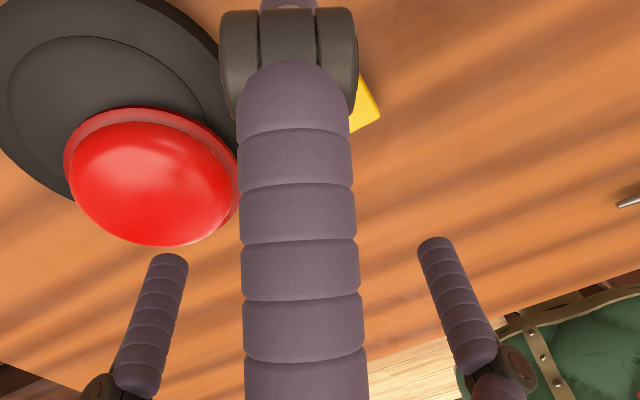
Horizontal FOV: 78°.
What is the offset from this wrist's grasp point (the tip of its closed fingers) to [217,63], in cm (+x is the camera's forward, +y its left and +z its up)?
(3.4, 3.7, 5.6)

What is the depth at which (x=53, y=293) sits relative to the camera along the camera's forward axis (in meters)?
0.281

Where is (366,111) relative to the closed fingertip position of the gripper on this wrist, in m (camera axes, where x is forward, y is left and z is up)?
(0.057, -0.029, 0.041)

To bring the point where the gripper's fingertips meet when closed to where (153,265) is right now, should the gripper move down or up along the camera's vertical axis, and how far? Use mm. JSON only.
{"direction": "down", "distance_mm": 25}

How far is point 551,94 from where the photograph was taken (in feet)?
0.670

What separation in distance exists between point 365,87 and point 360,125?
0.019 m

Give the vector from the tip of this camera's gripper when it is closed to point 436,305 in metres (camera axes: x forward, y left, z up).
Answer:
(0.001, -0.046, -0.037)

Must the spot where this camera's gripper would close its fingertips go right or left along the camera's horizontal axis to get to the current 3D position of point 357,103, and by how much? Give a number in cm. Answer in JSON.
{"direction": "right", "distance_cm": 2.4}

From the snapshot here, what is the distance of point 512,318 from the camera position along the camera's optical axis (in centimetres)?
186.6

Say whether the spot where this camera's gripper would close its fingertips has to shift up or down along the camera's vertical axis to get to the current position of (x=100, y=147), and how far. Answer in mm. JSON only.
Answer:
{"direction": "up", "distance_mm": 20}

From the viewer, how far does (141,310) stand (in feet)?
0.413

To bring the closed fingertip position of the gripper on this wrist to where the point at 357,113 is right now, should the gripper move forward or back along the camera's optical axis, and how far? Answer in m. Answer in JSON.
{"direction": "forward", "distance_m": 0.057}

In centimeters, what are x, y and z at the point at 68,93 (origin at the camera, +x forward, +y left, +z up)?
(16.3, 10.3, 4.4)

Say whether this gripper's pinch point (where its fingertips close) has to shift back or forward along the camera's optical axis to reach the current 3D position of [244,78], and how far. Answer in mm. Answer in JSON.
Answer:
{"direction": "back", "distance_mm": 87}

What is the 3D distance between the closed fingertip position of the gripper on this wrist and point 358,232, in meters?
0.135

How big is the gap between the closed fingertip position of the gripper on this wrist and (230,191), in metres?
0.066

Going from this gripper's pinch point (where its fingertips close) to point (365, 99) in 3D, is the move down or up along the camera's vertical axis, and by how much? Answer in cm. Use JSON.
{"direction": "up", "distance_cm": 4.6}

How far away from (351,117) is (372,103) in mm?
12

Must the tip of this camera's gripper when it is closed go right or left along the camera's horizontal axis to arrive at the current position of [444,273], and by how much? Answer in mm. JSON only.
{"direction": "right", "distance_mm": 49}
